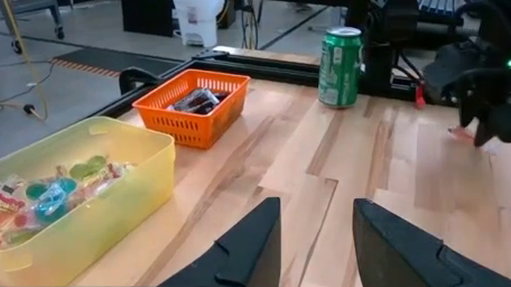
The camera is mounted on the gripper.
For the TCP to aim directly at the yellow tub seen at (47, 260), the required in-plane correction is 19 cm left and 12 cm down.
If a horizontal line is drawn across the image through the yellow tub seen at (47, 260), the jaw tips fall above it.
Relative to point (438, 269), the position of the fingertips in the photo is higher.
